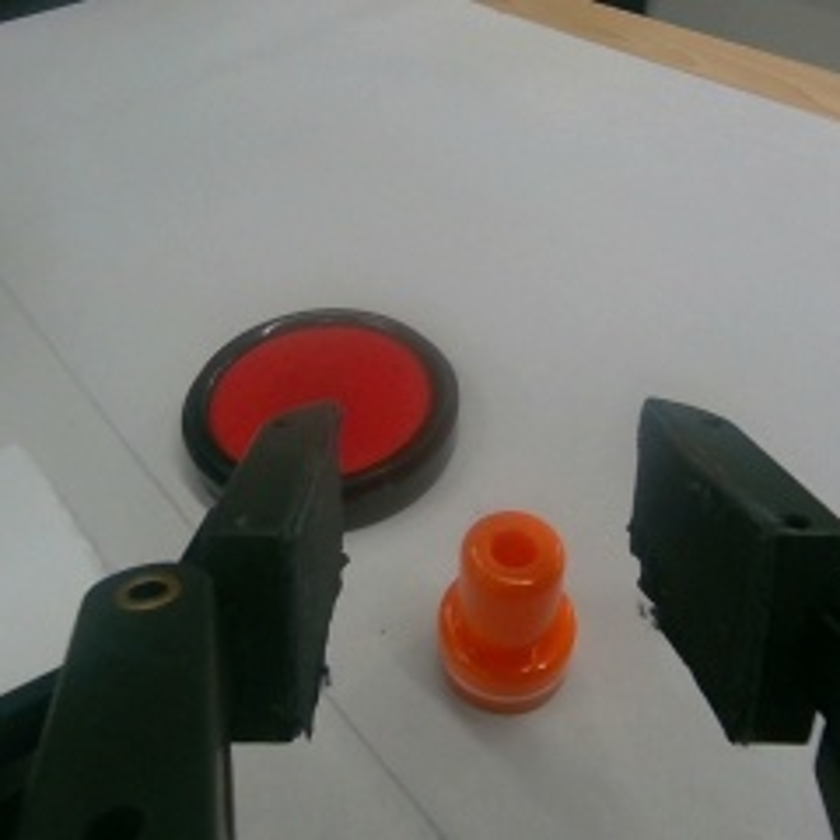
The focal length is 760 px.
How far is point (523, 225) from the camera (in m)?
0.264
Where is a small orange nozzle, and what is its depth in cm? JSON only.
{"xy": [509, 624], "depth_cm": 13.2}
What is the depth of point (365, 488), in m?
0.170
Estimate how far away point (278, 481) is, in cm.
8.3
